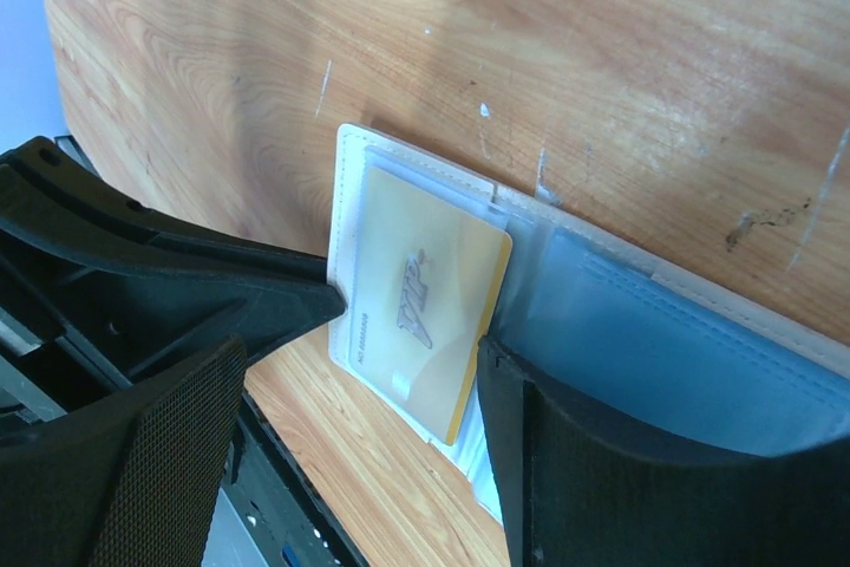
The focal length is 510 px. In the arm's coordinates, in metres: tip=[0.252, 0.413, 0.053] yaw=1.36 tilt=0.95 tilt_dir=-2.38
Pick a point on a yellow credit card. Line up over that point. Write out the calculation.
Yellow credit card: at (432, 253)
Going straight down, the gripper lands at: (416, 324)
Gap right in the picture ~ 0.006 m
Gap up in the picture ~ 0.026 m
Picture right, in the arm's axes = (cos(yaw), sin(yaw)) = (cos(1.36), sin(1.36)) = (0.209, 0.978)
Picture up, in the arm's axes = (-sin(yaw), cos(yaw)) = (-0.978, 0.209)
Move = gap right * picture right + gap up * picture up = 0.006 * (0.209, 0.978) + 0.026 * (-0.978, 0.209) = (-0.024, 0.011) m
Goal = tip + move = (0.252, 0.413) + (-0.024, 0.011) = (0.228, 0.424) m
Distance to move = sqrt((-0.024)**2 + 0.011**2) = 0.026 m
Already lined up (within 0.02 m)? 0.026 >= 0.02, so no
